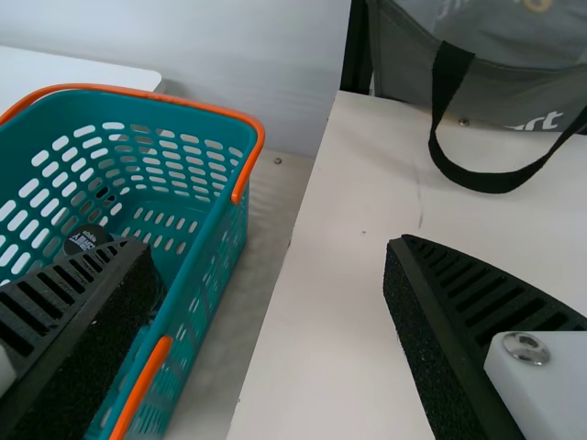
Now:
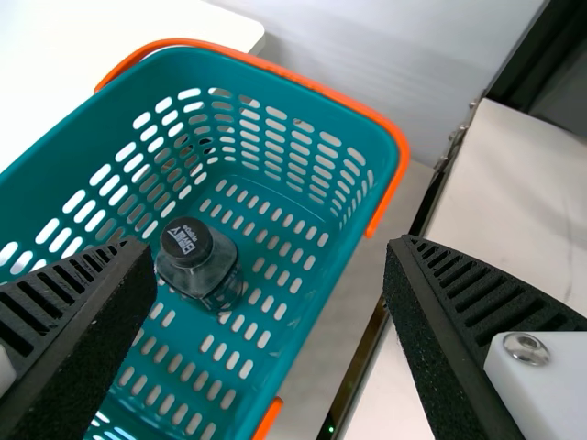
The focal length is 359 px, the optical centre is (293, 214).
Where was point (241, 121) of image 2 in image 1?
[139, 148]
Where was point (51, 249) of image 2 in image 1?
out of view
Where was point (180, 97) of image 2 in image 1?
[76, 135]
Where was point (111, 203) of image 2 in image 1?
[22, 237]
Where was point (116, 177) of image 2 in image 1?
[24, 212]
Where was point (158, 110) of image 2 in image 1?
[55, 148]
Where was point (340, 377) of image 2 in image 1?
hidden
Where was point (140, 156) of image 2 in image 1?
[46, 191]
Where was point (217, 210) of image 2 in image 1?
[137, 234]
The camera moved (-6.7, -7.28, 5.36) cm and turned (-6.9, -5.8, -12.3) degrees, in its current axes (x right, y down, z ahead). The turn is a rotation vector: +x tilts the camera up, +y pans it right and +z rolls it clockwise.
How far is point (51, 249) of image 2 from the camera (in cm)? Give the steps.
Match in image 1: out of view, so can't triangulate
Depth ≈ 33.2 cm
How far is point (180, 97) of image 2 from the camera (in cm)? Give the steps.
Match in image 1: (76, 135)
Lens distortion: small
Without the rotation = (76, 135) rotated by (6.9, 5.8, 12.3) degrees = (141, 53)
Disparity in y = 53 − 97 = -44 px
Pixels from centre = 53 − 214 = -161 px
Depth = (focal length × move down − pixels from centre × move ahead) / disparity = (359 × (-7.28) − (-161) × 5.36) / (-44) = (-2613.52 − (-862.96)) / (-44) = -1750.56 / (-44) = 39.8 cm
